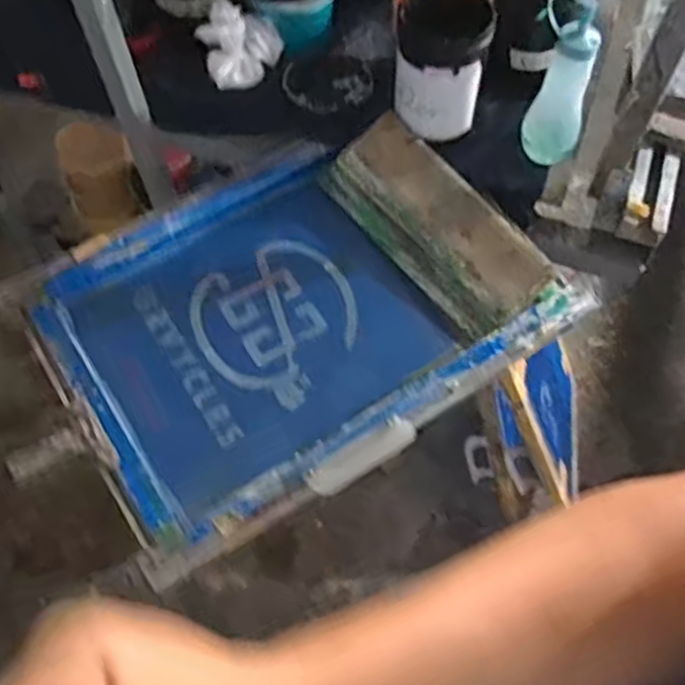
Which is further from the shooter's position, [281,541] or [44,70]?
[281,541]

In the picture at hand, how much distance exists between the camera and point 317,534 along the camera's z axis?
58.33 inches

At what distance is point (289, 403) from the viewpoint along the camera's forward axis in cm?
81.8

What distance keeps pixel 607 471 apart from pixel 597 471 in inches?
0.98

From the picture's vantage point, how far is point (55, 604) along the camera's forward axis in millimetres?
1446

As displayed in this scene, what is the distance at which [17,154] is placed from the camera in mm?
1566

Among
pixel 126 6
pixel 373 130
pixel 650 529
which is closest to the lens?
pixel 650 529

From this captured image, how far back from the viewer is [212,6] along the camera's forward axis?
0.944m

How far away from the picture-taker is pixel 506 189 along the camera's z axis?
0.913 meters

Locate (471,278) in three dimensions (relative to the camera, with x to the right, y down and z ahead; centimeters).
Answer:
(15.2, -7.3, 83.8)

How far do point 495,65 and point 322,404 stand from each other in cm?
48.6

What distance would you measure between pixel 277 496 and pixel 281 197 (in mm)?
389

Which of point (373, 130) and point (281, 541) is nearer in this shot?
point (373, 130)

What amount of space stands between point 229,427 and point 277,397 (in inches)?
2.48

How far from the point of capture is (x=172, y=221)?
91.5 cm

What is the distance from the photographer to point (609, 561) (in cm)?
29.2

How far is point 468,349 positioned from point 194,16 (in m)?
0.551

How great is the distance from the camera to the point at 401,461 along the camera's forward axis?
1508mm

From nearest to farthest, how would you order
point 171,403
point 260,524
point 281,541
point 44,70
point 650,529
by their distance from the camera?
point 650,529 < point 260,524 < point 171,403 < point 44,70 < point 281,541

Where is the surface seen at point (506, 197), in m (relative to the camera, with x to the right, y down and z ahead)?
(0.209, -0.182, 0.911)

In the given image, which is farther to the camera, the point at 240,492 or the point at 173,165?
the point at 173,165

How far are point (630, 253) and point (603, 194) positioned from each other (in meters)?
0.080

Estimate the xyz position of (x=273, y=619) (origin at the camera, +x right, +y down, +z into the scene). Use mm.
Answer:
(-134, 555, 1442)
